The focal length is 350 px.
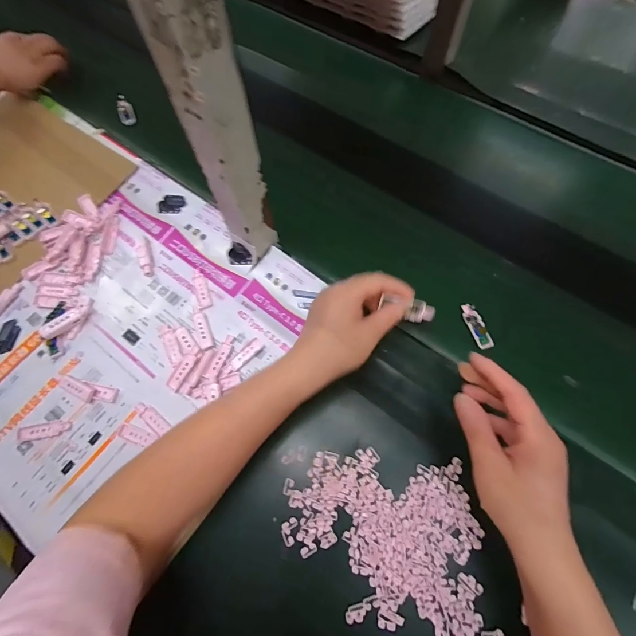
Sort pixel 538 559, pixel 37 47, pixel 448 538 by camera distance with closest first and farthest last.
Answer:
pixel 538 559, pixel 448 538, pixel 37 47

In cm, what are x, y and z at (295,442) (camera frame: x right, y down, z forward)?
(-2.3, 12.9, 36.1)

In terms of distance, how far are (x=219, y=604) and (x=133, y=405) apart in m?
0.211

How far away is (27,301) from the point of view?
43.8cm

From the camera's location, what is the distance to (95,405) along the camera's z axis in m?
0.387

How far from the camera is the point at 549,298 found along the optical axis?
430 mm

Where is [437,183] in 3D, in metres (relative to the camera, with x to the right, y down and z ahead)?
(0.185, -0.208, 0.537)

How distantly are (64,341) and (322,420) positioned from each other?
1.039 feet

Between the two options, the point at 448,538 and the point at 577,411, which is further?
the point at 577,411

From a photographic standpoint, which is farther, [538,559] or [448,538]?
[448,538]

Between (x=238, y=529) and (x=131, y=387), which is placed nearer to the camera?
(x=238, y=529)

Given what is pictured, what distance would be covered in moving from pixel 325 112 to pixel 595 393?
493mm

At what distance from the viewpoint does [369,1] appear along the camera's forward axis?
1.923ft

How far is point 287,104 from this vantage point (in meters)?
0.472

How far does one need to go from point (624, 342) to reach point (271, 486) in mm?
423

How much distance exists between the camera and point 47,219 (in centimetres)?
48.0

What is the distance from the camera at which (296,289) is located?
0.422 metres

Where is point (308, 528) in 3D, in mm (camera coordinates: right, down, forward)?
(-9, 203, 334)

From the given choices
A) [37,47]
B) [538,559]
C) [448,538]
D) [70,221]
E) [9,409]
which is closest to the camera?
[538,559]

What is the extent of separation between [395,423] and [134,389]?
29.0 centimetres

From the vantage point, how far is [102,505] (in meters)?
0.267

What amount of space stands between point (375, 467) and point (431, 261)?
0.980 feet

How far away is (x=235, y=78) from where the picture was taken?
0.249 metres
